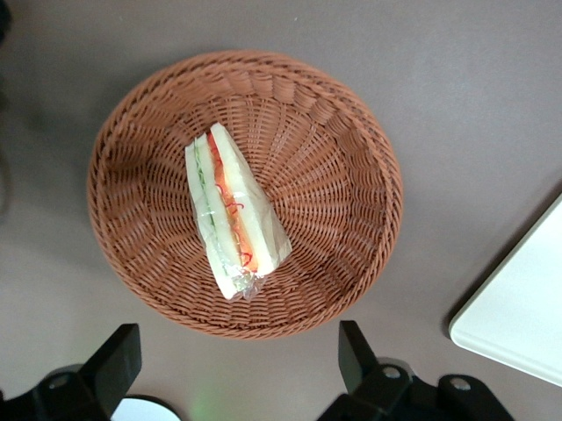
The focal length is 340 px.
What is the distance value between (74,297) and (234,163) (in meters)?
0.292

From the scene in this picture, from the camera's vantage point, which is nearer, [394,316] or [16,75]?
[16,75]

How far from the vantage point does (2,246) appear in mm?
388

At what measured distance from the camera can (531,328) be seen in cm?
45.3

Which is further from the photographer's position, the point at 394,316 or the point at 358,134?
the point at 394,316

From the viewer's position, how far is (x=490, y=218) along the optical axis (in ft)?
1.268

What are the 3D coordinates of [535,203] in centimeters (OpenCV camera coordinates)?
(28.3, -1.4, 38.0)

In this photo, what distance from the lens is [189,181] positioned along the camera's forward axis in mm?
310

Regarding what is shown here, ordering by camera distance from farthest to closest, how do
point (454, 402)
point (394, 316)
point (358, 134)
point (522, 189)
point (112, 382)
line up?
point (394, 316) → point (522, 189) → point (358, 134) → point (112, 382) → point (454, 402)

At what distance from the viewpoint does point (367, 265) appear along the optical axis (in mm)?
345

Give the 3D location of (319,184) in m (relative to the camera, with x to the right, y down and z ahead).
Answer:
(0.036, -0.031, 0.344)

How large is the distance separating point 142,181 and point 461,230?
35.7 cm

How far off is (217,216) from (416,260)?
25.4 centimetres

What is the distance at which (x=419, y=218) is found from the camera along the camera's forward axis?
0.385 m

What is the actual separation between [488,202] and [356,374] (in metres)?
0.339

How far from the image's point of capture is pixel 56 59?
1.017 feet

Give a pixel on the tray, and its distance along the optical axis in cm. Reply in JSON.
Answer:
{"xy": [517, 325], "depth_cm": 44.9}

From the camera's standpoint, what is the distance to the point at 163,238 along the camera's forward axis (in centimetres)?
37.5
